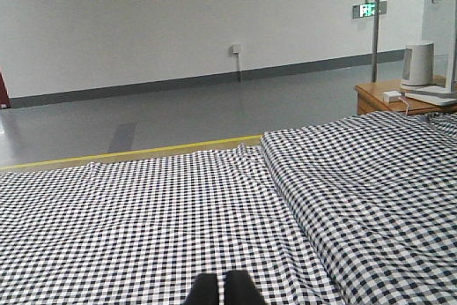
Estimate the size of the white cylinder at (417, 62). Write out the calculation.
True size ≈ 18.2 cm
Endpoints: (416, 86), (419, 41)
Apparent size = √((419 - 416)² + (86 - 41)²) = 45 px
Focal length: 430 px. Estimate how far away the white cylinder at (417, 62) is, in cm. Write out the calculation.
Depth = focal length · true size / apparent size = 430 · 18.2 / 45 = 173.9 cm
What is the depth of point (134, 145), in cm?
325.0
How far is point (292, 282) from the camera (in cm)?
81.0
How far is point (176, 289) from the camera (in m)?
0.84
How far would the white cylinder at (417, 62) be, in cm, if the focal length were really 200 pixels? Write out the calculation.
Depth = focal length · true size / apparent size = 200 · 18.2 / 45 = 80.9 cm
